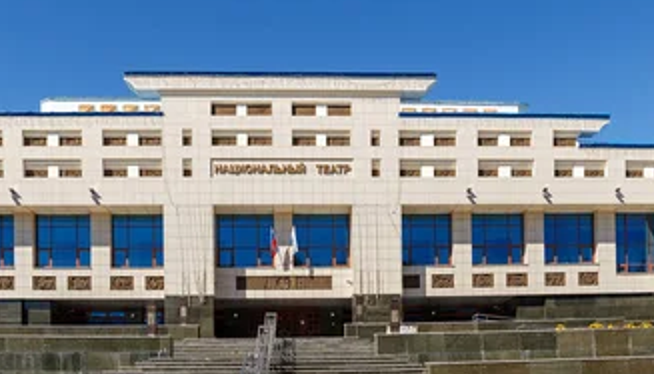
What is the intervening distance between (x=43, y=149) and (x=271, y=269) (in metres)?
12.1

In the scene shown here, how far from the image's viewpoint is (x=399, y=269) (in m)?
40.3

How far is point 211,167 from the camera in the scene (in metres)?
39.7

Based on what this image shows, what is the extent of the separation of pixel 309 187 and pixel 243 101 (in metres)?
5.16

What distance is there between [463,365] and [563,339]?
265 inches

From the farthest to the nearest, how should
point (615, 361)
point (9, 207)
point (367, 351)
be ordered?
point (9, 207), point (367, 351), point (615, 361)

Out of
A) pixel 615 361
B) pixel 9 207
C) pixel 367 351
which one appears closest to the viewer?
pixel 615 361

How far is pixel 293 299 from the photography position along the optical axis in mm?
40624

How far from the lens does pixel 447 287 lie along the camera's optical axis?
41.8 m

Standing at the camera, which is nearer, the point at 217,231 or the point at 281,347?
the point at 281,347

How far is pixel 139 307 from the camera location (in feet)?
135

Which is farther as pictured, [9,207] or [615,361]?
[9,207]

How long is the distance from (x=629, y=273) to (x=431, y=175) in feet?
36.6

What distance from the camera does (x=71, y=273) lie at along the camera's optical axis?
40.2 m

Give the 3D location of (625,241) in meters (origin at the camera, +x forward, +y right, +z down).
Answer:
(43.73, 14.70, 2.67)

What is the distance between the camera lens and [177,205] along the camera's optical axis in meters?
39.3

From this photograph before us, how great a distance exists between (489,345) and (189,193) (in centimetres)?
1835

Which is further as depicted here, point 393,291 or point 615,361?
point 393,291

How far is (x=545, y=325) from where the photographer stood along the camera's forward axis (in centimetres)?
3435

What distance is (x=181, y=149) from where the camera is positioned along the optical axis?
1562 inches

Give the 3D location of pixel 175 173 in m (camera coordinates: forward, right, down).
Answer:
(39.47, -7.02, -0.65)

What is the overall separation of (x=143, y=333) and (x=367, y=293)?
44.9 ft

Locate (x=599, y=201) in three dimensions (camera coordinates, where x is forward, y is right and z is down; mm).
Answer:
(41914, 12881, 663)
